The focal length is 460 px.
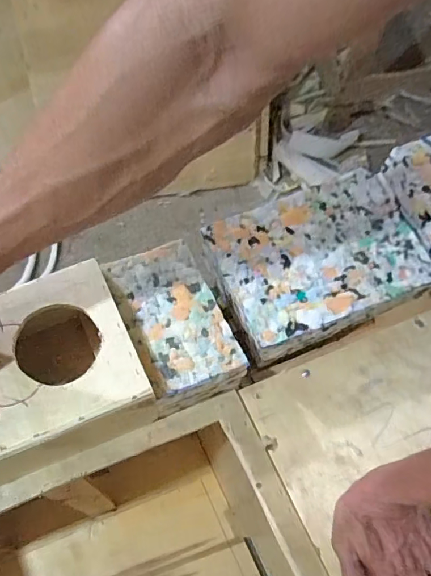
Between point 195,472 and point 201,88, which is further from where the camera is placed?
point 195,472

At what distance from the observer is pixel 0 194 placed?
30.8 cm

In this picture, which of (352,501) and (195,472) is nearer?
(352,501)

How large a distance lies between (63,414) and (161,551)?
57.6cm

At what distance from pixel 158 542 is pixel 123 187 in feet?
2.524

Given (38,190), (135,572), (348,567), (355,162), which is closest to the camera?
(38,190)

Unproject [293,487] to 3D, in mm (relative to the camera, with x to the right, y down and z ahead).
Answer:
(85, 219, 479)

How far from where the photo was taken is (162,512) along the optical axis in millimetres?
848

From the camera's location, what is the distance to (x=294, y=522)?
1.502ft

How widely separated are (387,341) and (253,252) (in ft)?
0.650

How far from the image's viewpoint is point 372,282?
535mm

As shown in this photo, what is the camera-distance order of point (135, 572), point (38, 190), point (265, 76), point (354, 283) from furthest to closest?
point (135, 572)
point (354, 283)
point (38, 190)
point (265, 76)

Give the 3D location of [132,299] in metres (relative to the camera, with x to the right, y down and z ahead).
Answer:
(-0.093, 0.016, 0.501)

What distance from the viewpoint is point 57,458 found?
469 mm

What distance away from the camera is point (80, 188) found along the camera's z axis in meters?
0.296

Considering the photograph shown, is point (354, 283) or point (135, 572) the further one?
point (135, 572)

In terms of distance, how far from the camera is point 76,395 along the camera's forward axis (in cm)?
41.1

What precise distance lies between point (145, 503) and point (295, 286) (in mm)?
586

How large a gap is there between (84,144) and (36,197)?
0.047 m

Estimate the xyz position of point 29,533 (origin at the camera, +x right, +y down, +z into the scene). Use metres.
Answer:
(-0.374, 0.492, 0.797)

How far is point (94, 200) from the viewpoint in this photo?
0.305 m

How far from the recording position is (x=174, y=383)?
1.479 feet

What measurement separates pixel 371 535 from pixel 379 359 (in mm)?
209
